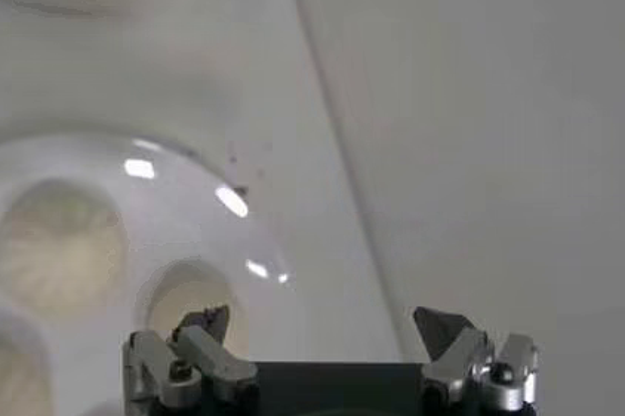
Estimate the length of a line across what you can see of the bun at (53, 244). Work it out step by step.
Physical span ≈ 8.2 cm
Opposite edges: (5, 212), (113, 284)
Span in the image = √((113 − 5)² + (284 − 212)²) = 130 px
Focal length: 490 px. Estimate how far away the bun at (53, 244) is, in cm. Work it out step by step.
Depth = focal length × physical span ÷ span in the image = 490 × 8.2 ÷ 130 = 30.9 cm
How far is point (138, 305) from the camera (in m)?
0.361
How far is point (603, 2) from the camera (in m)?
0.359
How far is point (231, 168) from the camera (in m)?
0.451
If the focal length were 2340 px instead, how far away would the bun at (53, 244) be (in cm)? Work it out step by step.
Depth = focal length × physical span ÷ span in the image = 2340 × 8.2 ÷ 130 = 147.6 cm
